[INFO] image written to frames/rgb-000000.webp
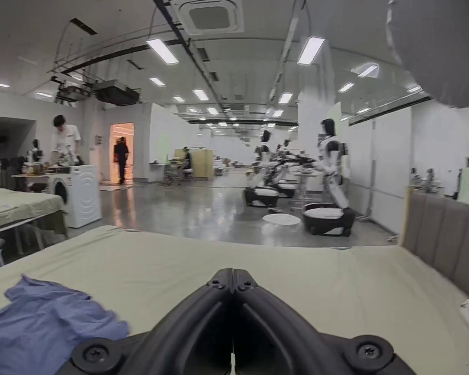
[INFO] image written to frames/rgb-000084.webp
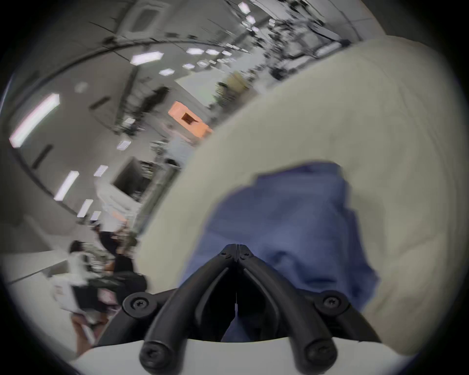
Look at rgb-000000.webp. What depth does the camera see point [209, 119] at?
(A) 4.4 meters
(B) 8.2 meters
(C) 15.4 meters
B
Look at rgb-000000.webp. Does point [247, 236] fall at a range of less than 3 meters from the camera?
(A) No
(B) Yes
B
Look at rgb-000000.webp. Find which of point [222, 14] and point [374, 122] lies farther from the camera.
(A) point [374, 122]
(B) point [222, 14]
A
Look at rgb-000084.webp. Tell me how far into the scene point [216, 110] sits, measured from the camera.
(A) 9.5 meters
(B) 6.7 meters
B
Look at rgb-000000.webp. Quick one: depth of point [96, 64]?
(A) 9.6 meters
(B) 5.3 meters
B
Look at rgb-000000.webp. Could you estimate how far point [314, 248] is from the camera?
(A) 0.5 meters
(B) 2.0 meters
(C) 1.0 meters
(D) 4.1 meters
C
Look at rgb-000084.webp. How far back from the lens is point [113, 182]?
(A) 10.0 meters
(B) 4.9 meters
B
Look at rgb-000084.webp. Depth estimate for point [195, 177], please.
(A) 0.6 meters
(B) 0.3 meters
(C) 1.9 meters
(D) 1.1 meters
A
